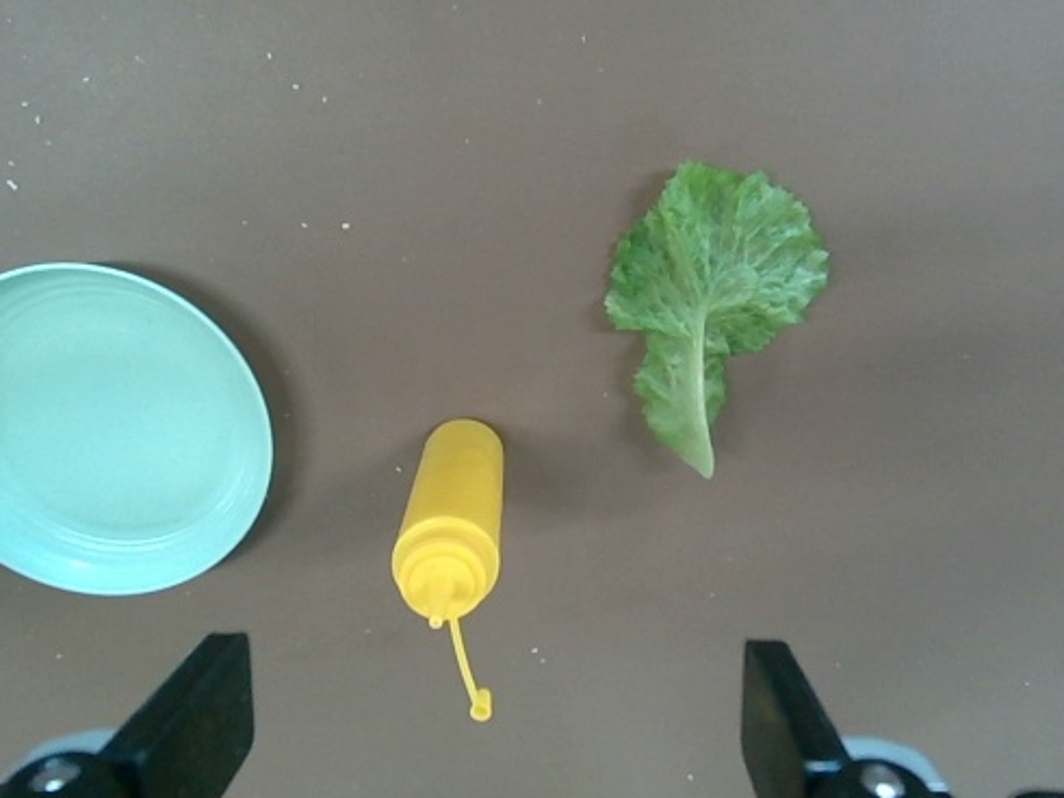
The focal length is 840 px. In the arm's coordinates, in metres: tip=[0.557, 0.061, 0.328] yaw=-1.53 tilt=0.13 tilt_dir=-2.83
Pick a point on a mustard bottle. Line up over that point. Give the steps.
Mustard bottle: at (449, 523)
Where the gripper would land: (514, 318)
Gap right in the picture ≈ -0.029 m
Gap up in the picture ≈ -0.062 m
Picture right, in the arm's axes = (cos(yaw), sin(yaw)) = (cos(-1.53), sin(-1.53)) = (0.041, -0.999)
Picture up, in the arm's axes = (-sin(yaw), cos(yaw)) = (0.999, 0.041)
Move = gap right × picture right + gap up × picture up = -0.029 × (0.041, -0.999) + (-0.062) × (0.999, 0.041) = (-0.063, 0.026) m
New position = tip + move = (0.557, 0.061) + (-0.063, 0.026) = (0.494, 0.087) m
Distance to move = √((-0.063)² + 0.026²) = 0.068 m
Lined up before the move (within 0.02 m)? 0.068 ≥ 0.02, so no
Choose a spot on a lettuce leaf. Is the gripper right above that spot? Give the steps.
Lettuce leaf: at (714, 289)
Where the gripper would land: (514, 318)
Gap right in the picture ≈ 0.111 m
Gap up in the picture ≈ 0.017 m
Picture right, in the arm's axes = (cos(yaw), sin(yaw)) = (cos(-1.53), sin(-1.53)) = (0.041, -0.999)
Picture up, in the arm's axes = (-sin(yaw), cos(yaw)) = (0.999, 0.041)
Move = gap right × picture right + gap up × picture up = 0.111 × (0.041, -0.999) + 0.017 × (0.999, 0.041) = (0.022, -0.110) m
New position = tip + move = (0.557, 0.061) + (0.022, -0.110) = (0.579, -0.049) m
Distance to move = √(0.022² + (-0.110)²) = 0.112 m
Lined up (within 0.02 m)? 0.112 ≥ 0.02, so no
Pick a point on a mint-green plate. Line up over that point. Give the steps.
Mint-green plate: at (85, 428)
Where the gripper would land: (514, 318)
Gap right in the picture ≈ -0.251 m
Gap up in the picture ≈ -0.058 m
Picture right, in the arm's axes = (cos(yaw), sin(yaw)) = (cos(-1.53), sin(-1.53)) = (0.041, -0.999)
Picture up, in the arm's axes = (-sin(yaw), cos(yaw)) = (0.999, 0.041)
Move = gap right × picture right + gap up × picture up = -0.251 × (0.041, -0.999) + (-0.058) × (0.999, 0.041) = (-0.068, 0.248) m
New position = tip + move = (0.557, 0.061) + (-0.068, 0.248) = (0.489, 0.309) m
Distance to move = √((-0.068)² + 0.248²) = 0.257 m
Lined up before the move (within 0.02 m)? 0.257 ≥ 0.02, so no
